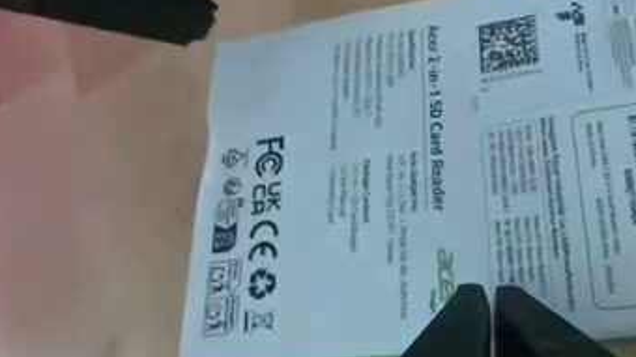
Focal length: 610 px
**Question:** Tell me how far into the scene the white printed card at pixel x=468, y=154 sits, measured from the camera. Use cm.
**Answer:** 12.0 centimeters

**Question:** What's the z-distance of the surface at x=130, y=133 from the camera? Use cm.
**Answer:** 19.7 centimeters

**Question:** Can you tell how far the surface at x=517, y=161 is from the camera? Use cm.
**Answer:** 11.4 centimeters

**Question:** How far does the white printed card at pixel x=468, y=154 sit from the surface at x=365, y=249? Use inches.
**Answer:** 1.1 inches

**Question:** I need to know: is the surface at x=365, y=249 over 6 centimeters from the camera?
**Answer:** yes

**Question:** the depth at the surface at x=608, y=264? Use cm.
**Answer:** 9.8 centimeters

